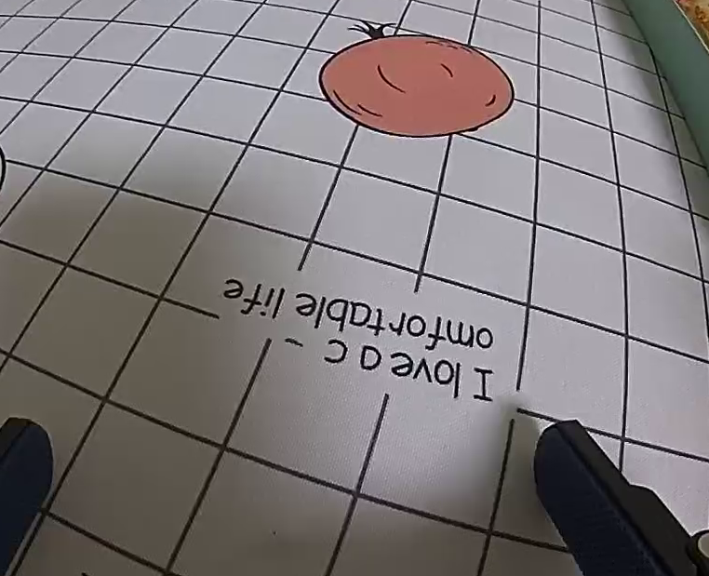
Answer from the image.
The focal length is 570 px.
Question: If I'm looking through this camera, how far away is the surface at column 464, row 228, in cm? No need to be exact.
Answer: 16 centimetres

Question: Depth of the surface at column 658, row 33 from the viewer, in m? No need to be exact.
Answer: 0.22 metres

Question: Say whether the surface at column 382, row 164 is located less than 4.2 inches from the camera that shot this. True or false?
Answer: false

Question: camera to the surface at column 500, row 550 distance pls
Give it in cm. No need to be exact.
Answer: 11 centimetres

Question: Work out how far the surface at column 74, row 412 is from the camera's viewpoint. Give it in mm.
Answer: 115 millimetres

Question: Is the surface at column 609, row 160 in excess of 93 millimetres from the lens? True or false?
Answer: true

